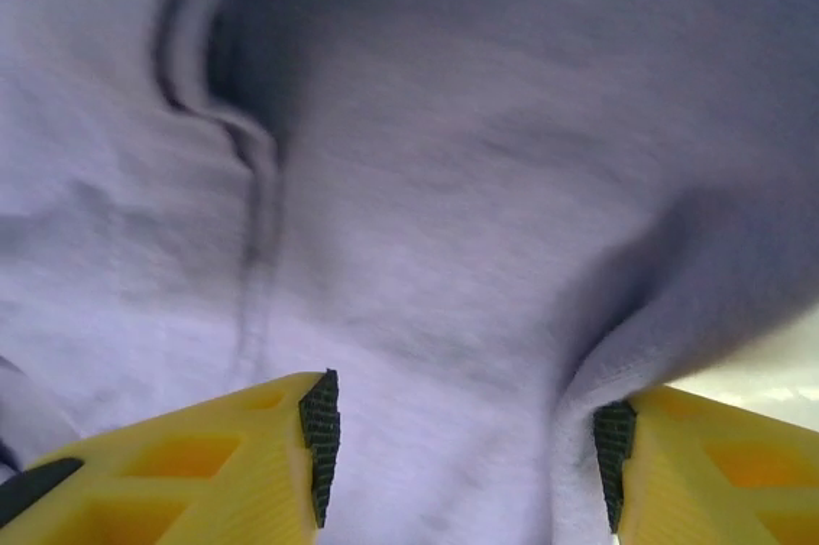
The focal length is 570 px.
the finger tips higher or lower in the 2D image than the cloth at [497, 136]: Lower
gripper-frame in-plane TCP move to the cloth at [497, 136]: Right 0 centimetres; up 4 centimetres
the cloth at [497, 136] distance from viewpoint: 9 centimetres
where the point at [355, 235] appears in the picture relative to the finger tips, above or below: Above
